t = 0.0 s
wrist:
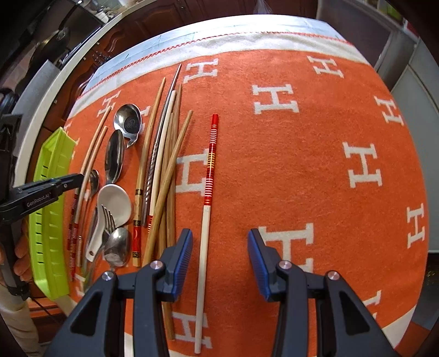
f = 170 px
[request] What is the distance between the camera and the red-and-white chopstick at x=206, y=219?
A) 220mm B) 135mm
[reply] B)
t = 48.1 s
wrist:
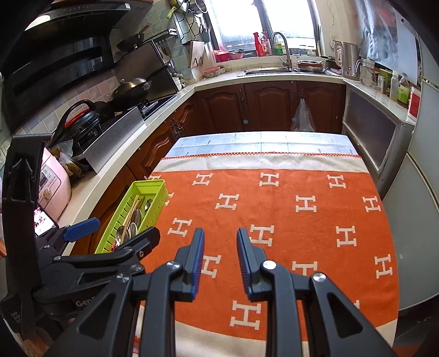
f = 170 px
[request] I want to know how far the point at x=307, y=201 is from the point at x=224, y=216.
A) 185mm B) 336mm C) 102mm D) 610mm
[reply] A)
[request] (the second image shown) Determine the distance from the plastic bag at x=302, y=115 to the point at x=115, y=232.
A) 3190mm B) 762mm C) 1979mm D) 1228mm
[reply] D)
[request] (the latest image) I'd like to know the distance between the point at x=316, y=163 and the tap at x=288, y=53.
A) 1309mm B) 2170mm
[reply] A)
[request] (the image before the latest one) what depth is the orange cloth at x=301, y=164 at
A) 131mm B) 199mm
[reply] A)
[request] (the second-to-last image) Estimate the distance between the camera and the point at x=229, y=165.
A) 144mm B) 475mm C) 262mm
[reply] A)
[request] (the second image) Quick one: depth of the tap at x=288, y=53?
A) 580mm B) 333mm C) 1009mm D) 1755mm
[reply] C)
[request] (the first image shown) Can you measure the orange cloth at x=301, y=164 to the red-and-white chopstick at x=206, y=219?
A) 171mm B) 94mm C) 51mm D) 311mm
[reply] B)
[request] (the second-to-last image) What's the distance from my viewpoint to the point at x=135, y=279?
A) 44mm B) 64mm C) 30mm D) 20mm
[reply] B)
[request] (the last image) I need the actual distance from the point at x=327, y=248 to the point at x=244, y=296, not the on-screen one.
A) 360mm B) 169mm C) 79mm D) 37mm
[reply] B)
